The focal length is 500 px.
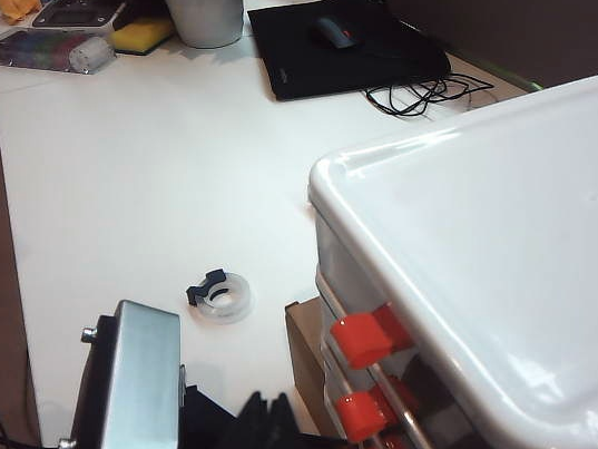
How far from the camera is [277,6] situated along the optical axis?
3.599 feet

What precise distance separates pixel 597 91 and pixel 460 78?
595 mm

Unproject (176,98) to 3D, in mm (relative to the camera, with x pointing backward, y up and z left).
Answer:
(-797, 197, 191)

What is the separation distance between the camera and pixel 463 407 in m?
0.126

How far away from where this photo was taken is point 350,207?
0.563 feet

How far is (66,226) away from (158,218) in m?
0.101

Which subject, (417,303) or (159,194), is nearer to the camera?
(417,303)

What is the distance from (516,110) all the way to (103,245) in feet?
1.493

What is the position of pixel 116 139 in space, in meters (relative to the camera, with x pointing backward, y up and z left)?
(-0.712, 0.117, 0.253)

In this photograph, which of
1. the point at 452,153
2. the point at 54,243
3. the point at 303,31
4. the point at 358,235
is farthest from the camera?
the point at 303,31

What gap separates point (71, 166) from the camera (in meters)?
0.666

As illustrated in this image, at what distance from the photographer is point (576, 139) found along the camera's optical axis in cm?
19.5

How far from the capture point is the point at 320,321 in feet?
1.101

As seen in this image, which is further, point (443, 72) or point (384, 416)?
point (443, 72)

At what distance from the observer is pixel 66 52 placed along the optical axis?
0.869 meters

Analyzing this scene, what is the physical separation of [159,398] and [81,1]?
1.020 m

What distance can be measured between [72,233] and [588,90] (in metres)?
0.514

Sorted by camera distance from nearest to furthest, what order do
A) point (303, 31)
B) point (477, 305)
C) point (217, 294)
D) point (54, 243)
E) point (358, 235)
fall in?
point (477, 305) → point (358, 235) → point (217, 294) → point (54, 243) → point (303, 31)

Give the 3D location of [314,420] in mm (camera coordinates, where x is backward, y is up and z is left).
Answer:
(-377, -145, -12)

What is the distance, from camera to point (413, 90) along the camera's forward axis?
761 millimetres

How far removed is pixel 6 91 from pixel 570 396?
943 millimetres

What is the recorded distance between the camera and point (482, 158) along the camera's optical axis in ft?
0.618

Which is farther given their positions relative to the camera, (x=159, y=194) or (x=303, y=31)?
(x=303, y=31)
